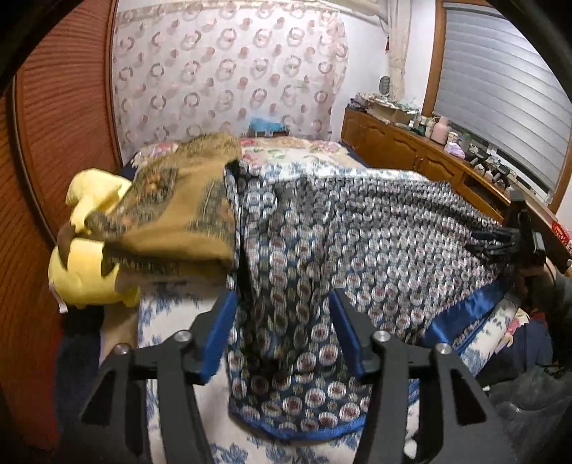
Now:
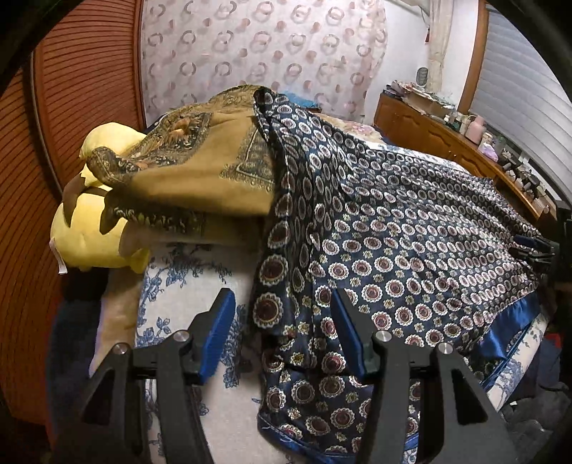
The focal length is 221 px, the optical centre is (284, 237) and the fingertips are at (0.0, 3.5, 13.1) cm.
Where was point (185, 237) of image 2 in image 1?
[165, 277]
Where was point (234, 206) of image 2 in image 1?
[195, 253]
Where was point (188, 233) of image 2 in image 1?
[167, 275]
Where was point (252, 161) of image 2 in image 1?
[208, 215]
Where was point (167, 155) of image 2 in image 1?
[145, 210]
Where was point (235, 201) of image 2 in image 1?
[196, 249]
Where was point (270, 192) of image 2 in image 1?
[221, 240]
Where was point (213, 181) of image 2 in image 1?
[180, 235]
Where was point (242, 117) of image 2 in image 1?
[202, 171]
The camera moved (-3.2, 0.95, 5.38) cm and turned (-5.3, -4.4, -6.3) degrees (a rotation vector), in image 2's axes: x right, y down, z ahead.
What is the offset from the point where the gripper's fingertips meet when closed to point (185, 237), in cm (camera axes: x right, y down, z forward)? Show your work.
In image 1: (165, 277)
Lens distortion: too large to triangulate
Depth by eye ≈ 15.5 cm
Right of the camera ≈ -7.6 cm
Down from the camera ≈ 0.0 cm
Offset = (right, down, depth) − fingertips = (-7.6, 0.0, 15.5) − (0.0, 3.5, 13.1) = (-7.6, -3.5, 2.4) cm
Between the fingers? no
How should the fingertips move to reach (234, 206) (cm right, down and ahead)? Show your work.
In image 1: (195, 253)
Lens distortion: too large to triangulate
Depth by eye ≈ 13.8 cm
Right of the camera = (x − centre x) × depth / focal length = (234 − 284) × 13.8 / 221 = -3.1 cm
Down from the camera = (y − centre y) × depth / focal length = (206 − 237) × 13.8 / 221 = -1.9 cm
Offset = (right, down, depth) − fingertips = (-3.1, -1.9, 13.8) − (0.0, 3.5, 13.1) = (-3.1, -5.4, 0.7) cm
Between the fingers? no
